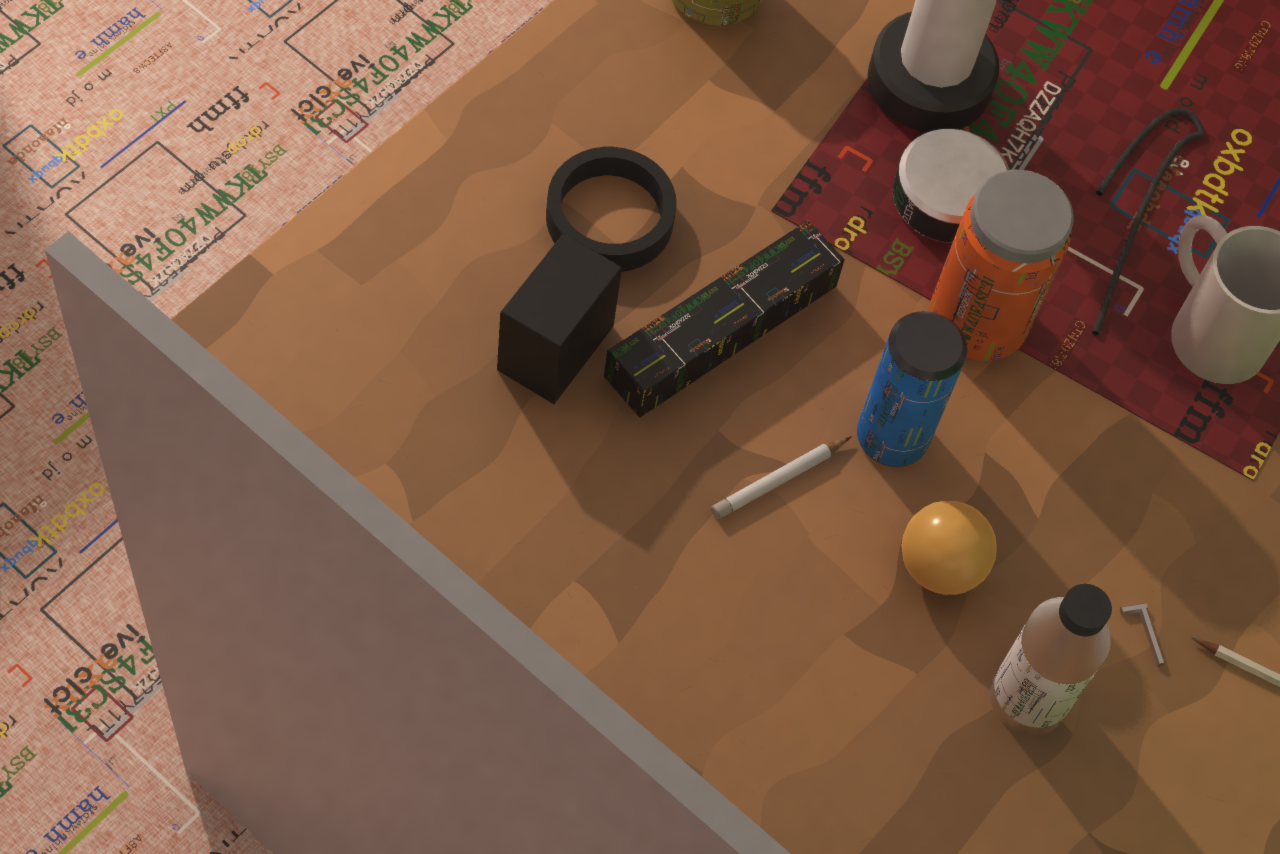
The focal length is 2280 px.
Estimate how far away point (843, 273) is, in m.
1.69
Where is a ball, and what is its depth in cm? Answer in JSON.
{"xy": [949, 547], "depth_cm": 152.5}
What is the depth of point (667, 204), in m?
1.68
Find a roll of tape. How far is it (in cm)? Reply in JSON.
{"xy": [622, 168], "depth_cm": 170.6}
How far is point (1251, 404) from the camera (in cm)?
166.7
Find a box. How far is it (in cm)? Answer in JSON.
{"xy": [558, 318], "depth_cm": 155.8}
